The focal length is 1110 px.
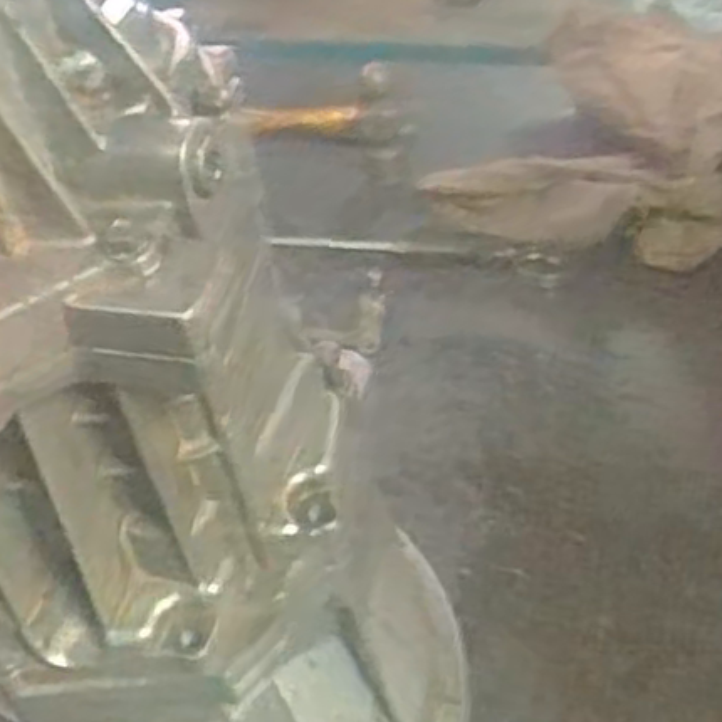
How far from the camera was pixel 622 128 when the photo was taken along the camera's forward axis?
3.646 ft

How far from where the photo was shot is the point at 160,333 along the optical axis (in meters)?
0.33

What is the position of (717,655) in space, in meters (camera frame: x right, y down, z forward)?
(0.219, 0.182, 0.730)

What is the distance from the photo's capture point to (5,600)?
16.94 inches

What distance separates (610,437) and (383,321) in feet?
0.69

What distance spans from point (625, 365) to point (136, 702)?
1.888 feet

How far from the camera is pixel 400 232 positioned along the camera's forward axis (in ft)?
3.37

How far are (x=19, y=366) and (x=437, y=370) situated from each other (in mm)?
601

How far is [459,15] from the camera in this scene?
4.542 feet

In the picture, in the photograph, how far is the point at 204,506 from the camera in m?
0.43

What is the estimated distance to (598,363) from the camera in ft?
3.04

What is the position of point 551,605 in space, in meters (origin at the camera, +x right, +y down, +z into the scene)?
(0.124, 0.160, 0.760)

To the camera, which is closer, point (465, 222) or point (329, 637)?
point (329, 637)

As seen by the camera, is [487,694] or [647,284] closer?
[487,694]

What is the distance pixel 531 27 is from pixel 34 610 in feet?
3.58

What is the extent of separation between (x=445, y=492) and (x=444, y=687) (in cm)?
25.0

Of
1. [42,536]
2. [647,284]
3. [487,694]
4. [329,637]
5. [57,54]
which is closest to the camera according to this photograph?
[57,54]

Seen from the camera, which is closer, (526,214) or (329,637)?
(329,637)

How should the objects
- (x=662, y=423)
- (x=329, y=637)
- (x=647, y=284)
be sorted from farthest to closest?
(x=647, y=284) > (x=662, y=423) > (x=329, y=637)

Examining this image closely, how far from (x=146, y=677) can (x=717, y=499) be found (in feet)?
1.66

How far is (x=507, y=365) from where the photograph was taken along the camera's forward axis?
3.037 ft

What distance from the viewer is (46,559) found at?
448 millimetres

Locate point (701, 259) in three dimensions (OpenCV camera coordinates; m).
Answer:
(0.293, -0.089, 0.995)
